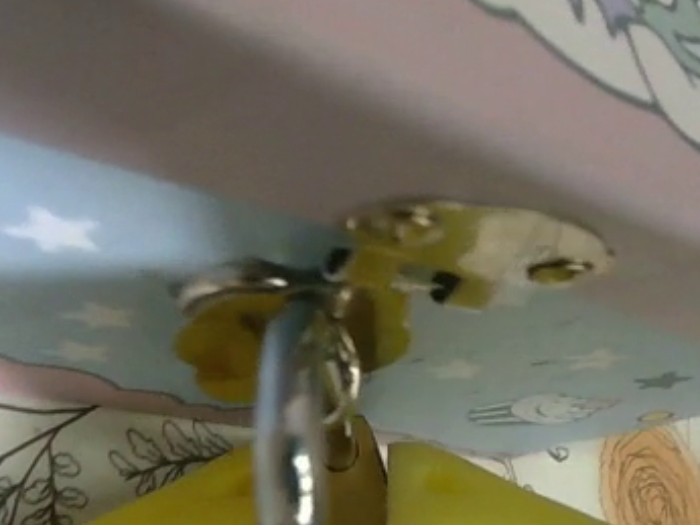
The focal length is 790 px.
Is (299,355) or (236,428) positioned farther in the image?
(236,428)

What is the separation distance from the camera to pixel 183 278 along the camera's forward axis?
0.066 metres

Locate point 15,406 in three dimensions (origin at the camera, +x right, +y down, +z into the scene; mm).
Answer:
(-40, 17, 94)

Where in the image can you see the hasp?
(477, 246)

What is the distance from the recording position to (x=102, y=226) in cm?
5.7

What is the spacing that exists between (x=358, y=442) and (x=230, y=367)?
0.052 ft

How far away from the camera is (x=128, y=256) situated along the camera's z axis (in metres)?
0.061

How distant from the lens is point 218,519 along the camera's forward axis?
7.6 centimetres

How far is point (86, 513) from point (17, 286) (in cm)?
4.0

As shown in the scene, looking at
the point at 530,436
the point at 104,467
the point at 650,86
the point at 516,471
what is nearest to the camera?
the point at 650,86

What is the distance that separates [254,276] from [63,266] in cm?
1.5

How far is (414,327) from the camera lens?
0.074 m

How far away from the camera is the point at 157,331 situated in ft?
0.252

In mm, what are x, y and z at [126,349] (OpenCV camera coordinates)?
(-23, 9, 82)

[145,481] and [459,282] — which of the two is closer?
[459,282]

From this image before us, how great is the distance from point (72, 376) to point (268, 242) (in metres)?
0.042

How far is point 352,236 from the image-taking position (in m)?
0.057

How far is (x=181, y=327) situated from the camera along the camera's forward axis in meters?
0.075
